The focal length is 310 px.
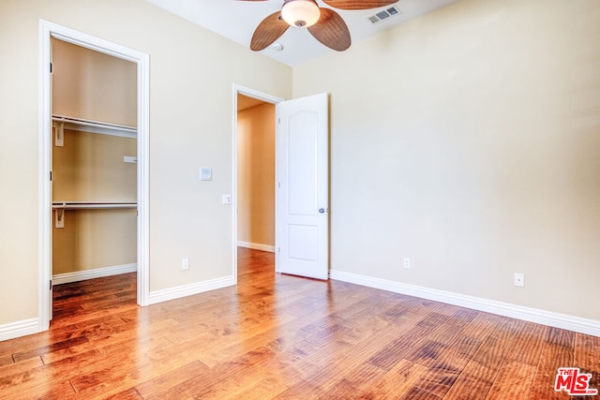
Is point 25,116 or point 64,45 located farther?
point 64,45

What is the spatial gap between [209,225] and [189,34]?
2.12 metres

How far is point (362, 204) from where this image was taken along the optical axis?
384 centimetres

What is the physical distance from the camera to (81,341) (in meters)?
2.31

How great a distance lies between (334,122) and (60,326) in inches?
139

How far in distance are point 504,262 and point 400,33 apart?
2.64m

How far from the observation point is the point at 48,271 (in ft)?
8.31

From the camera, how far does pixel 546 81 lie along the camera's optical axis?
8.67 feet

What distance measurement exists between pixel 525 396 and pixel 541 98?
2.31 m

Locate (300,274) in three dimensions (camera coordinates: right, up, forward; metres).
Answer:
(0.01, -1.01, 4.23)

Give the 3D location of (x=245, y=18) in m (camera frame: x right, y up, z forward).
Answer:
(-0.59, 1.94, 3.35)

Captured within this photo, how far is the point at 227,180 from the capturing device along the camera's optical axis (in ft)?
12.3

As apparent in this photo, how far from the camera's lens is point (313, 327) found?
2.57 metres

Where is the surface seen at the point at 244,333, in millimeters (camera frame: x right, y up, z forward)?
(-435, -1045, 2443)

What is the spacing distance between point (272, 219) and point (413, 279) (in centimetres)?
326

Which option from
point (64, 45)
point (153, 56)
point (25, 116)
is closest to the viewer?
point (25, 116)

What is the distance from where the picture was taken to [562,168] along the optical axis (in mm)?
2576

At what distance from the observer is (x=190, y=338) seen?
2373 millimetres

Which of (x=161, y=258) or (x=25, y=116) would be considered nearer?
(x=25, y=116)

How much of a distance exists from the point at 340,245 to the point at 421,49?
2.45 meters

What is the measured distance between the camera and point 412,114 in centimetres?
342

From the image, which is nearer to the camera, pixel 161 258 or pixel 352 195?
pixel 161 258

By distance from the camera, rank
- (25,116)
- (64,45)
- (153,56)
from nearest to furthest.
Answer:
(25,116)
(153,56)
(64,45)
